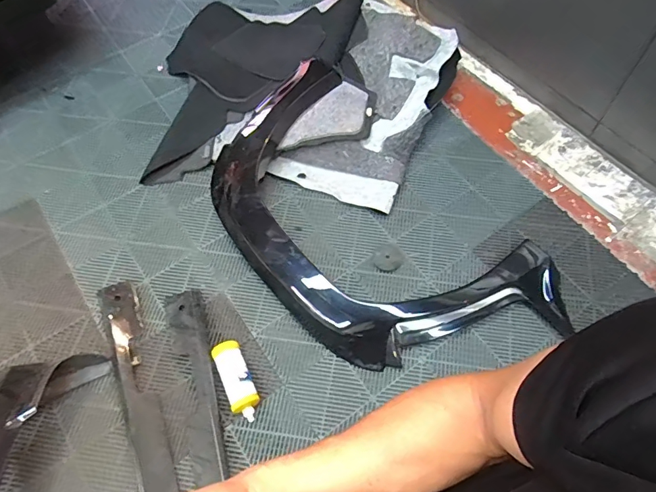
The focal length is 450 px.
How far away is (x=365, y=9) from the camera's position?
5.801ft

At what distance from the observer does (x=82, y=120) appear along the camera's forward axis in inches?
72.68

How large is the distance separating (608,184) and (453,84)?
2.302 feet

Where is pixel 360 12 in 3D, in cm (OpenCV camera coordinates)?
(13.0, -91.2, 176.3)

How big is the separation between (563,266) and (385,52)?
1.001 m

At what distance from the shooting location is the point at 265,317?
1.474 m

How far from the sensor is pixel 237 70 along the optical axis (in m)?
1.823

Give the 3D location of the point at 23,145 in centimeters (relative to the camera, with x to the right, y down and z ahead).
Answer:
(-113.2, -37.5, 180.2)

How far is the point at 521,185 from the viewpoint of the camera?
158.3 centimetres

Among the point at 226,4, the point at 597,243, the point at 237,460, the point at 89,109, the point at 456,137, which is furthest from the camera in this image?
the point at 226,4

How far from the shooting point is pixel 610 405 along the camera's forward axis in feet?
0.636

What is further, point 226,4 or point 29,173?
point 226,4

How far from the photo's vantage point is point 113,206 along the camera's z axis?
5.627 ft

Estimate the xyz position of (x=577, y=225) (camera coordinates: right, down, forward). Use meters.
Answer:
(0.858, -0.069, 1.481)

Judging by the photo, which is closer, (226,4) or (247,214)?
(247,214)

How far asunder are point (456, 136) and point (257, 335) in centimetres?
100.9

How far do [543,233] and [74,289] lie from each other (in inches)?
62.12

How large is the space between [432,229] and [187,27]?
1.441 metres

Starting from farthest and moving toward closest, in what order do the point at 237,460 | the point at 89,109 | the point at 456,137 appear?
the point at 89,109 → the point at 456,137 → the point at 237,460

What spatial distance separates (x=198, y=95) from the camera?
1787 mm

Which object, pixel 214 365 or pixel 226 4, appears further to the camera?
pixel 226 4

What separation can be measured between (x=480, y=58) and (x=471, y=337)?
3.776 ft

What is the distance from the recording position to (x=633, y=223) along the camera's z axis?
148.9cm
